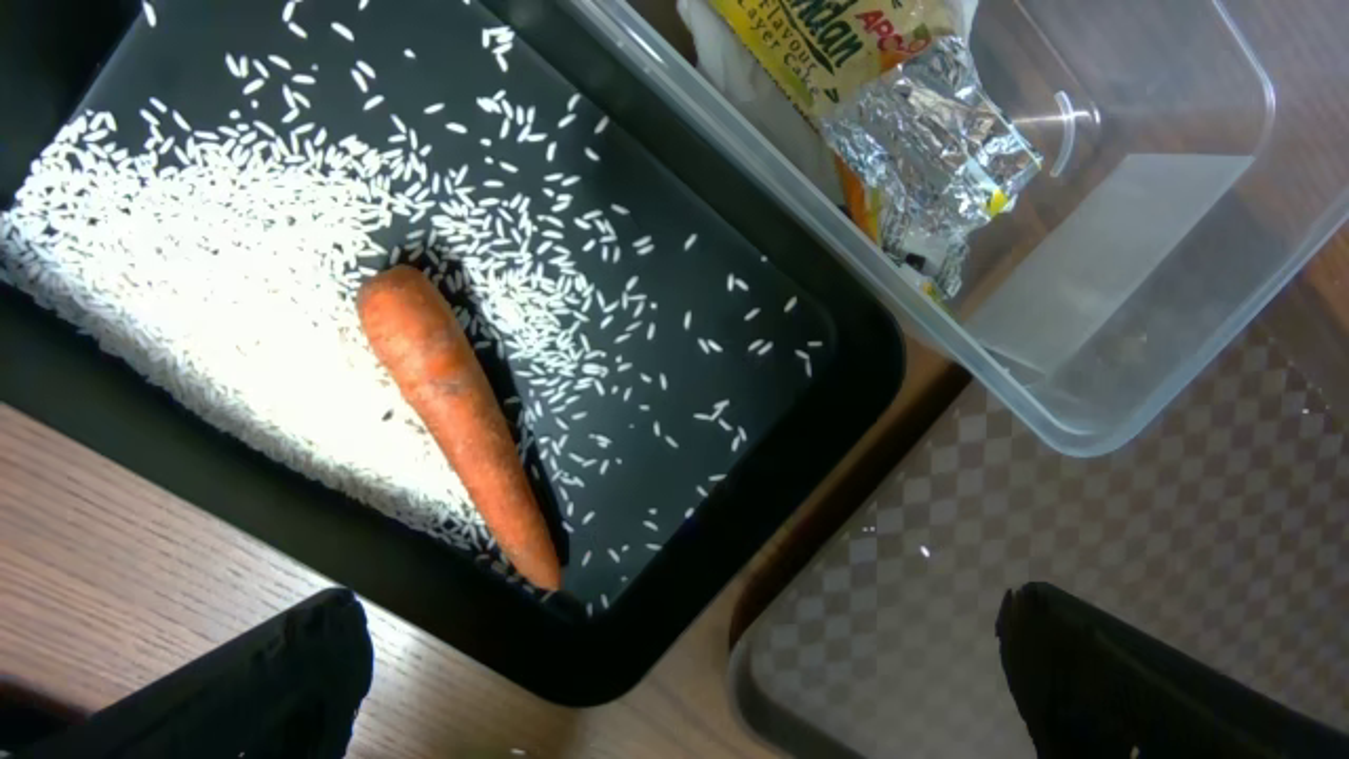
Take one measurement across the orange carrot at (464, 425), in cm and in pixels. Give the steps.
Actual size ≈ 13.3 cm
Endpoints: (382, 275), (554, 589)
Apparent size = sqrt((554 - 382)^2 + (589 - 275)^2) = 358 px
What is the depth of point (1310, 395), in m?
0.316
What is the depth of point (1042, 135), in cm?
25.8
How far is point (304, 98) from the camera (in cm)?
21.8
